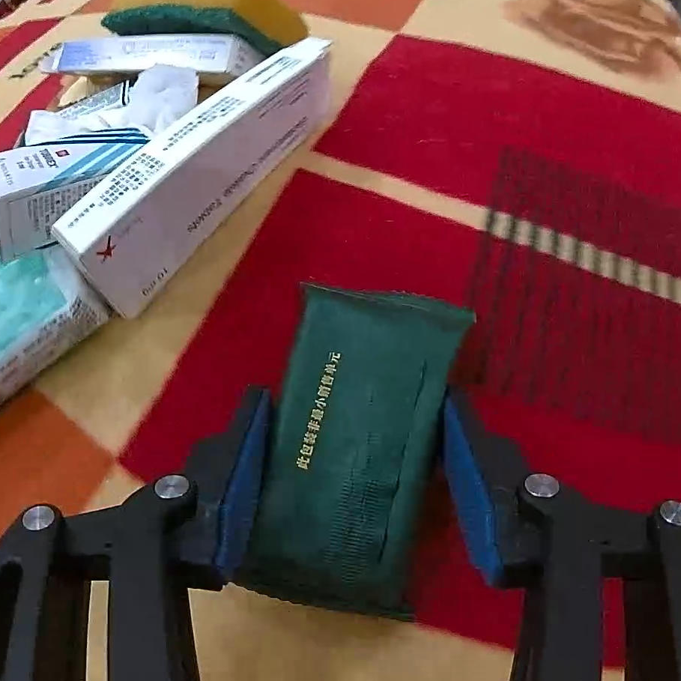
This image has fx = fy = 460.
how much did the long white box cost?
can't tell from the photo
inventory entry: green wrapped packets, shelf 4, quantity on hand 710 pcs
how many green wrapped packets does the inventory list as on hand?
the inventory lists 710 pcs on hand.
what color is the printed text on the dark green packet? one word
gold
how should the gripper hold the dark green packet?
squeeze it gently by its sides so the soft wrapper doesn't get crushed or torn.
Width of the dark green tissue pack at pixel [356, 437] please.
about 38mm
